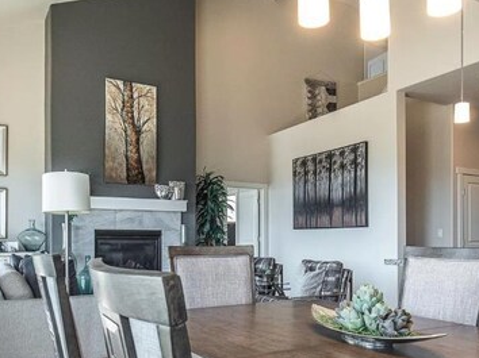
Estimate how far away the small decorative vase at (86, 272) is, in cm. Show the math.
Edge pixels: (85, 255), (87, 294)
Physical size ≈ 31.0 cm
Size in pixels = √((87 − 85)² + (294 − 255)²) = 39 px
Focal length ≈ 480 px
Depth = focal length × physical size / size in pixels = 480 × 31.0 / 39 = 381.5 cm
